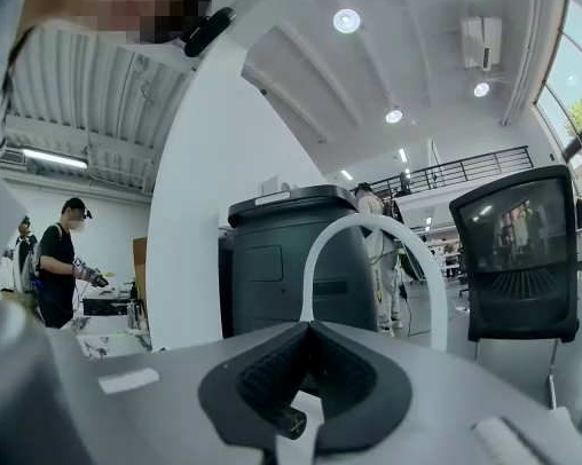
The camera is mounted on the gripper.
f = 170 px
In the actual world, the point at (175, 163) is how far from the point at (240, 249)? (in inches)
Answer: 16.2
In the actual world, the point at (296, 108) is how far from the point at (173, 301)? (in inches)
Answer: 252.3
In the actual world, the point at (340, 278) is how far from the point at (293, 307)? (in inches)
Answer: 7.0
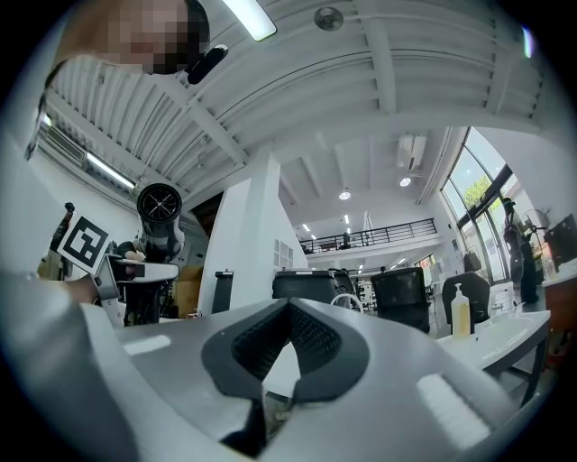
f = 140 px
In the actual world, the point at (203, 226) is how far from the point at (375, 114)? (in inches)
Answer: 150.0
In the actual world, the point at (405, 306) is how far from the point at (398, 254)? (in inches)
Answer: 255.2
In the actual world, the point at (187, 215) is how far from the point at (385, 220)? (in inches)
Answer: 316.6
